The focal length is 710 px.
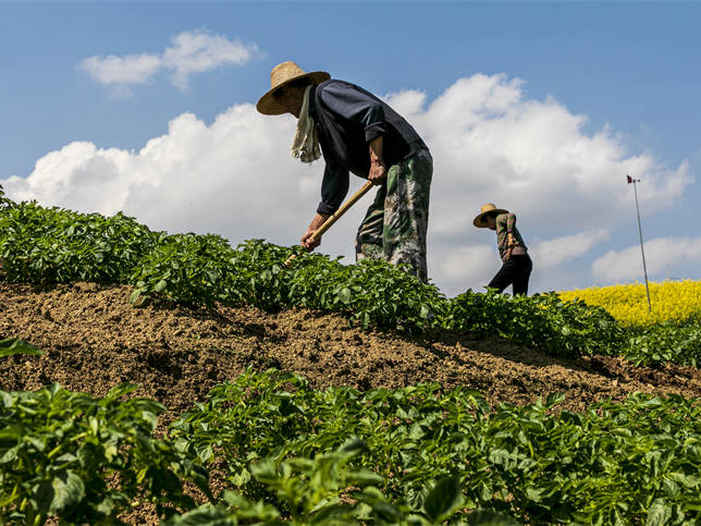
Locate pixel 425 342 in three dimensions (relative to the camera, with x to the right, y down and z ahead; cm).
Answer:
(49, 53, 476)

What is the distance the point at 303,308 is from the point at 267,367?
1.48 meters

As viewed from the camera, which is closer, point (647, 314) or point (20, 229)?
point (20, 229)

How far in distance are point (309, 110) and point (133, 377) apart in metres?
3.25

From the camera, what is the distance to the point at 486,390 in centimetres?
403

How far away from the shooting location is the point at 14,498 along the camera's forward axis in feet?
5.05

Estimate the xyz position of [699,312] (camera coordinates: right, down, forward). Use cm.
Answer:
(617, 87, 1296)

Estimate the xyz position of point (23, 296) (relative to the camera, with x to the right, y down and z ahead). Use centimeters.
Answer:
(-216, 22, 458)

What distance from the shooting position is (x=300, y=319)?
4.83 m

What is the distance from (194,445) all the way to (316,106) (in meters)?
3.86

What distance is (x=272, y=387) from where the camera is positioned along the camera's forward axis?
102 inches

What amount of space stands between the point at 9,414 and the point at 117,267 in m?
3.48

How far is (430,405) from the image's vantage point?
8.20 feet

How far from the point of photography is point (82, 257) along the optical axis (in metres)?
4.78

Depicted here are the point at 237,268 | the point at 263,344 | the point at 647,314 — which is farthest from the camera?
the point at 647,314

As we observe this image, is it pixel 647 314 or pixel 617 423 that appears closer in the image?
pixel 617 423

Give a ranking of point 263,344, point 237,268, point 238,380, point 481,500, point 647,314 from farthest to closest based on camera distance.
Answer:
point 647,314 > point 237,268 > point 263,344 > point 238,380 > point 481,500

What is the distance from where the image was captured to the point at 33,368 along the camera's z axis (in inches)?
121

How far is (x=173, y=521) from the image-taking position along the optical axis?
1.24 m

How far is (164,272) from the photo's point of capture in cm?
433

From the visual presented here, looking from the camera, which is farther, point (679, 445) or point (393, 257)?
point (393, 257)

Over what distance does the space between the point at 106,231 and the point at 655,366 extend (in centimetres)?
468

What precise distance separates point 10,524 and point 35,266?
3248 mm
